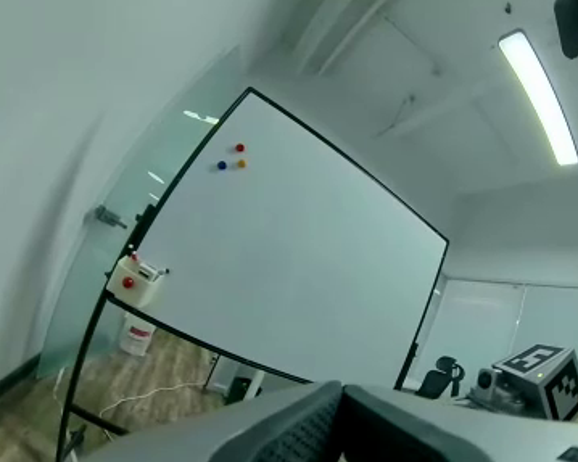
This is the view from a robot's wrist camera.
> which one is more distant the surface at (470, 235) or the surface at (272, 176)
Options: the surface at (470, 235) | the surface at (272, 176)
the surface at (470, 235)
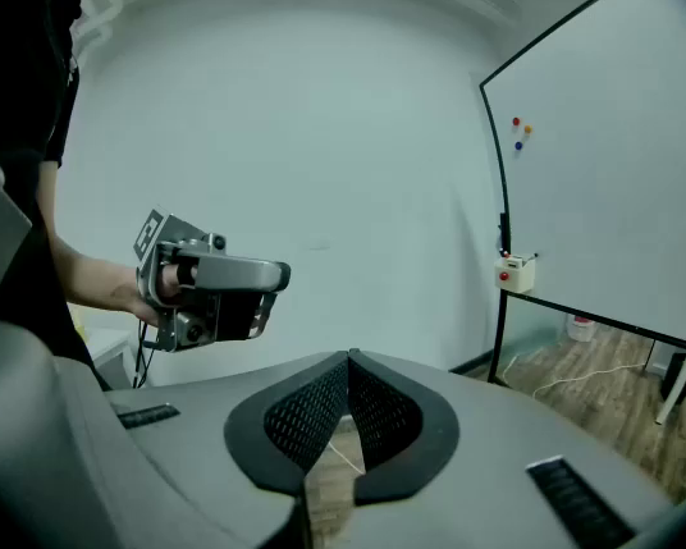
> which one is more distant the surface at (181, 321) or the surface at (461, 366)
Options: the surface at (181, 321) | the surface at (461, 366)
the surface at (461, 366)
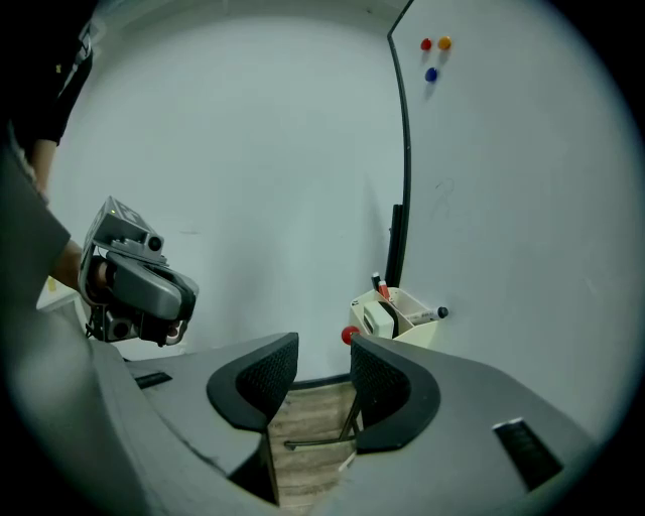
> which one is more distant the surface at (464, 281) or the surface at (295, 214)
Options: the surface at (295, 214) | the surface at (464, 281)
the surface at (295, 214)
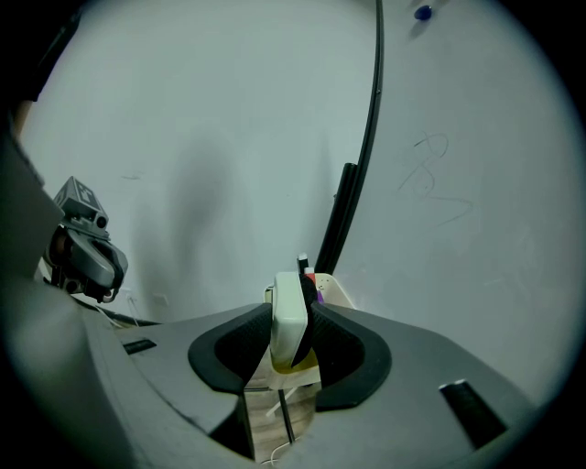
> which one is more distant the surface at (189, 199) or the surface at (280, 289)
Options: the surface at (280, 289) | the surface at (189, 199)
the surface at (189, 199)
